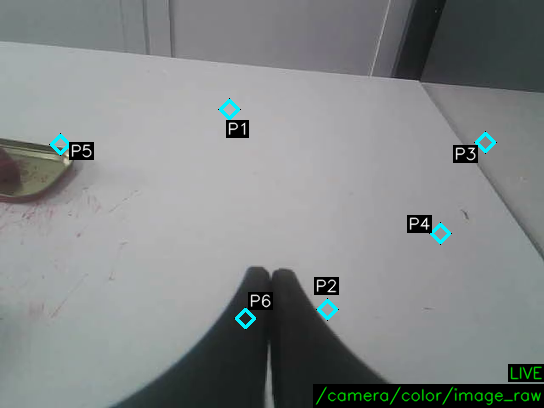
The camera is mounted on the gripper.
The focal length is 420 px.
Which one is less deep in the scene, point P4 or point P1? point P4
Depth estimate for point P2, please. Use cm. roughly 31.6 cm
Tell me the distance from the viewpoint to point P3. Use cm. roughly 55.1 cm
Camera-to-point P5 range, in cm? roughly 46.1 cm
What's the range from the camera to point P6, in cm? roughly 8.7 cm
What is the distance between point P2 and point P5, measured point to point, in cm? roughly 33.8 cm
